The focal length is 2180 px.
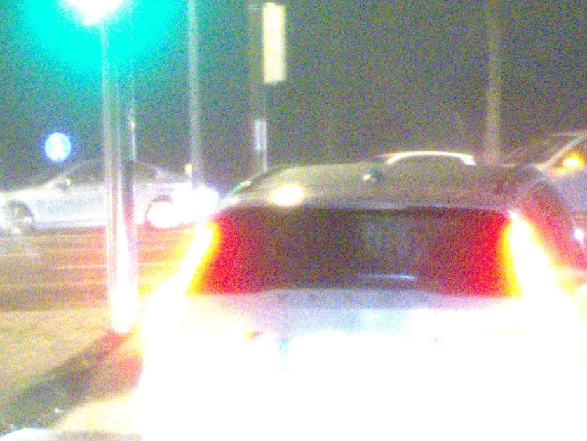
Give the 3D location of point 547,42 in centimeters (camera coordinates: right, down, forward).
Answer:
(627, -435, 5369)

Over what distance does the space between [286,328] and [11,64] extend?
53382 millimetres

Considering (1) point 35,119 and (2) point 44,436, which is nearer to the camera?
(2) point 44,436

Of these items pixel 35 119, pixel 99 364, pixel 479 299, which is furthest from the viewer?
pixel 35 119

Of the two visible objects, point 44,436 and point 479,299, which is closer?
point 479,299

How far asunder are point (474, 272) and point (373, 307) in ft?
2.18

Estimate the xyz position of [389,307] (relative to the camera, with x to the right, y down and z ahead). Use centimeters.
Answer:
(34, 30, 768)

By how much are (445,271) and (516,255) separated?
0.31 meters

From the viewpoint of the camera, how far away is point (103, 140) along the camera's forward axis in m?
51.4

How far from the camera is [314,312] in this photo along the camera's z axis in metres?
7.68

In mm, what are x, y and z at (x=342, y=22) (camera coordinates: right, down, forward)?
(1445, -5786, 64013)

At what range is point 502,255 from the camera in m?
7.90

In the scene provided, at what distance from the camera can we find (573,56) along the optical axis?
5383cm

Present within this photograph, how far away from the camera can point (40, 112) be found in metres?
51.4

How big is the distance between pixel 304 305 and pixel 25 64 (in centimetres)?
5308

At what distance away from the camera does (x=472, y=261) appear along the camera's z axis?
308 inches

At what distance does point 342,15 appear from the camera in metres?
64.5

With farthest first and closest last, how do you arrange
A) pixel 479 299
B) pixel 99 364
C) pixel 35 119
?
pixel 35 119
pixel 99 364
pixel 479 299

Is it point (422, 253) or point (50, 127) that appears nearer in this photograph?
point (422, 253)

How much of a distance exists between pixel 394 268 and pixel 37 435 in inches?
167

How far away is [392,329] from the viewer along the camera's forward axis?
7.65m

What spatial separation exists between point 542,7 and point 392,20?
4.02 metres

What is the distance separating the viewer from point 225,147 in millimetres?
31674
